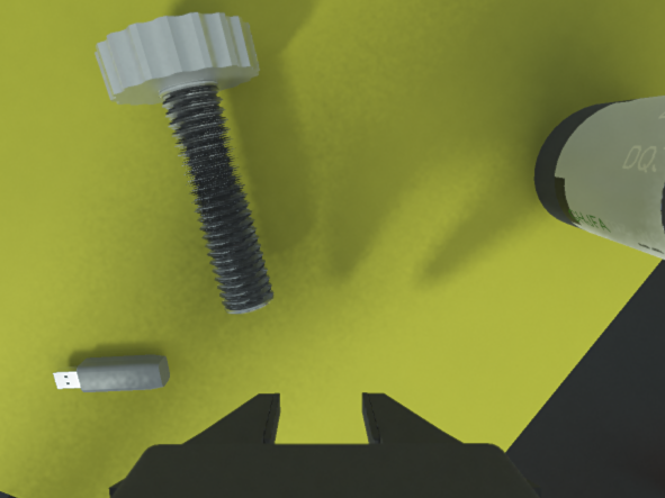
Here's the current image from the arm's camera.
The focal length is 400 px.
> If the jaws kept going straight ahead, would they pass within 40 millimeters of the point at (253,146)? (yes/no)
no
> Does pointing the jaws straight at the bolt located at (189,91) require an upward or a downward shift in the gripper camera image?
up
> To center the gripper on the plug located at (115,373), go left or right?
left
